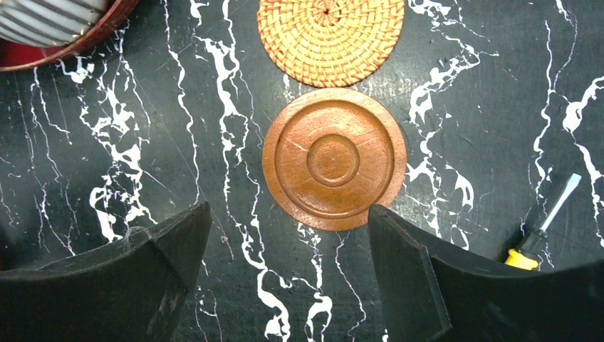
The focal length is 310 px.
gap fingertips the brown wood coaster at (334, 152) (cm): 10.0
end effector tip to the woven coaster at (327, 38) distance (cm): 14.4
